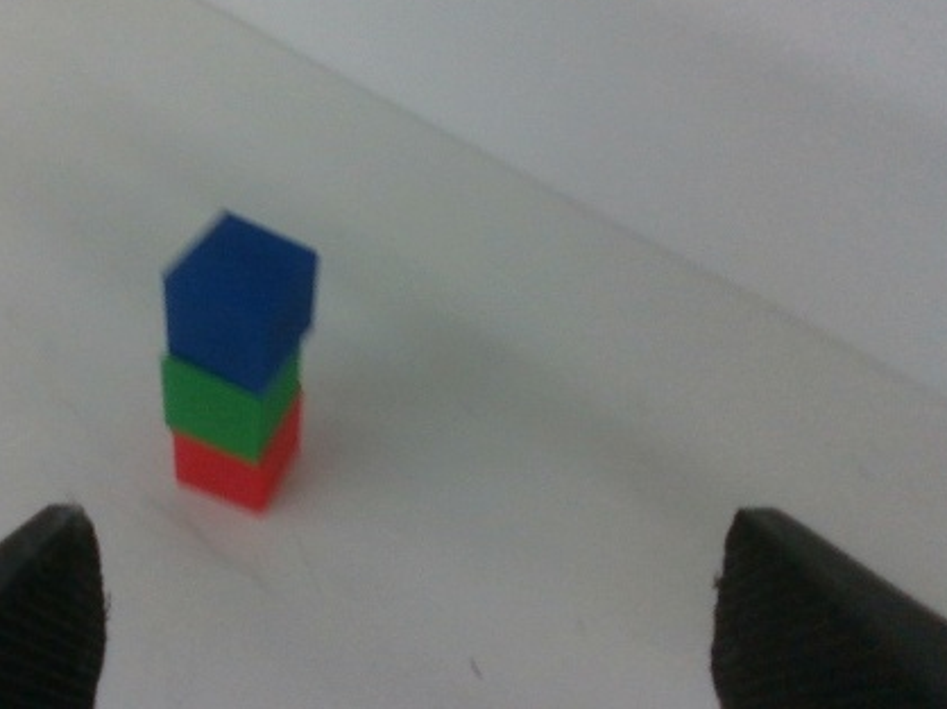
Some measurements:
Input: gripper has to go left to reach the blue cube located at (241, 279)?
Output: Yes
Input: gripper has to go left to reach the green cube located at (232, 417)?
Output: Yes
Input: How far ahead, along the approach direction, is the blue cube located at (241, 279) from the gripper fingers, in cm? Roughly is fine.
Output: 32 cm more.
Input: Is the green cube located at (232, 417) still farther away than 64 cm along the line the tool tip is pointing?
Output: No
